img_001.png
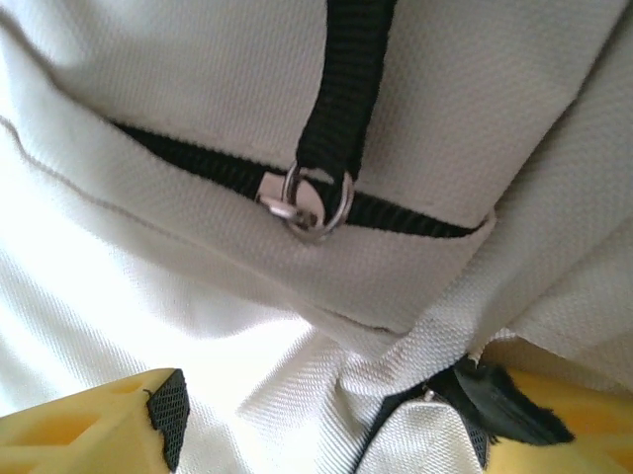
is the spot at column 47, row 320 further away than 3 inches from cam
Yes.
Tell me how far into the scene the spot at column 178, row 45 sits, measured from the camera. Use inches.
2.7
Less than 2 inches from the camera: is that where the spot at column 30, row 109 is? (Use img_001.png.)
No.
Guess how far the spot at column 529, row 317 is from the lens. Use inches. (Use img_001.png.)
3.0
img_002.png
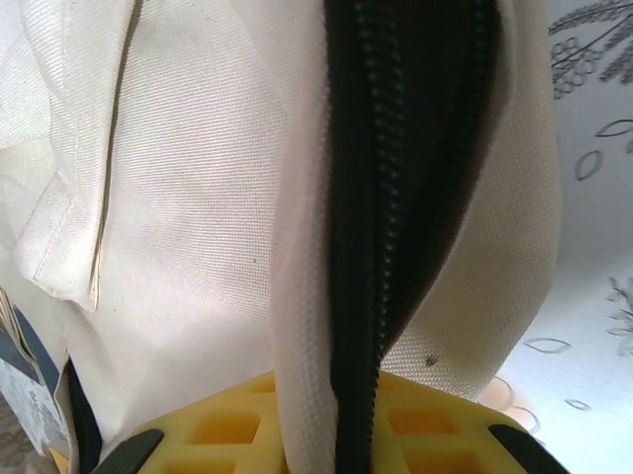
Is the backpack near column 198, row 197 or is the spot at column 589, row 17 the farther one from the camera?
backpack near column 198, row 197
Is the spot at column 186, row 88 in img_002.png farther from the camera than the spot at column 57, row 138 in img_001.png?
Yes.
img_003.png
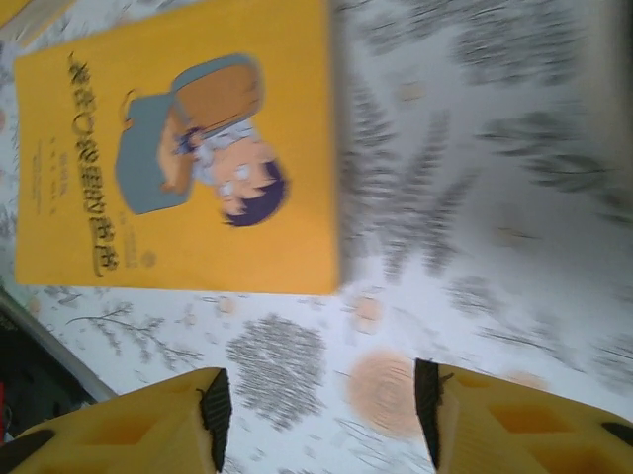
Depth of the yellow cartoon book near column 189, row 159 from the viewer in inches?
7.7
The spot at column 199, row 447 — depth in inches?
2.8
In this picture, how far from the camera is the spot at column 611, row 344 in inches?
5.8
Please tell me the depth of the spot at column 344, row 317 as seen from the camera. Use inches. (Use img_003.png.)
7.4
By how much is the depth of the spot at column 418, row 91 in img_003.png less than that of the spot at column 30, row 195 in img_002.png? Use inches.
2.1
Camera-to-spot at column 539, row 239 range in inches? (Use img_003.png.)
6.0
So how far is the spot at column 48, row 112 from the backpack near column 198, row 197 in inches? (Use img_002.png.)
3.5
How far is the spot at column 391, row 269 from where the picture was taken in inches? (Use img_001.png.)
2.8
